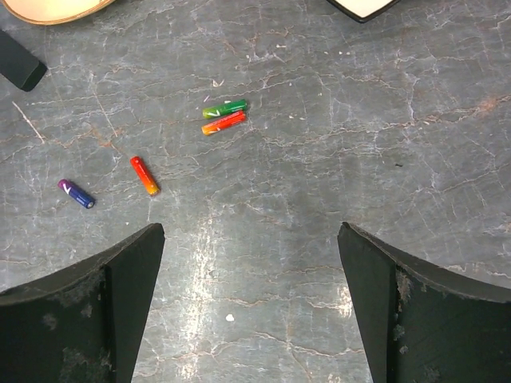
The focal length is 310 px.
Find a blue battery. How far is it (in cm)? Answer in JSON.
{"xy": [66, 185], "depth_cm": 31.8}
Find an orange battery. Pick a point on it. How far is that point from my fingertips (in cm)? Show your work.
Where the fingertips would meet: pixel (249, 230), depth ~ 14.9 cm
Orange battery: pixel (137, 163), depth ~ 30.7 cm
Ahead = object depth - fingertip depth = 30.7 - 14.9 = 15.8 cm
Right of the fingertips ~ -11.3 cm
Down from the fingertips ~ -4.6 cm
Total distance = sqrt(ahead**2 + right**2 + down**2) = sqrt(15.8**2 + (-11.3)**2 + (-4.6)**2) = 20.0 cm
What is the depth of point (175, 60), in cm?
32.5
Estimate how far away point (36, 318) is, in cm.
6.3
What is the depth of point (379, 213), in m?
0.27
